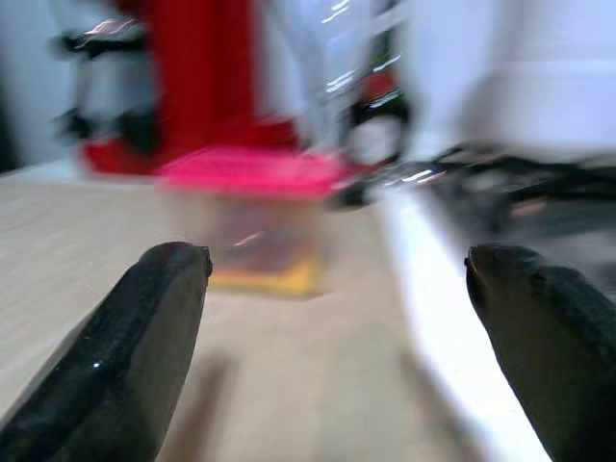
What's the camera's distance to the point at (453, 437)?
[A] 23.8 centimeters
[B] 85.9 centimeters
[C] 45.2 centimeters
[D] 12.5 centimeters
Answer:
[D] 12.5 centimeters
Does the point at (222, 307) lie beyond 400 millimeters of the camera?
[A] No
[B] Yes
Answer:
[A] No
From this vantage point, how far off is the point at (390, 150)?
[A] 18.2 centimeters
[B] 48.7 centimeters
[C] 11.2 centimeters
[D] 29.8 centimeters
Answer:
[B] 48.7 centimeters
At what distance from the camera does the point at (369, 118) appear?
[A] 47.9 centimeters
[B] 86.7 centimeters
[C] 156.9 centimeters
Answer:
[A] 47.9 centimeters
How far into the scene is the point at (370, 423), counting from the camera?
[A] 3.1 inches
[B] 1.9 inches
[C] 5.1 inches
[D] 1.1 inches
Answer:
[C] 5.1 inches
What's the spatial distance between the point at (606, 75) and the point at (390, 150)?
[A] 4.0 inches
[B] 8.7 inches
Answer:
[B] 8.7 inches
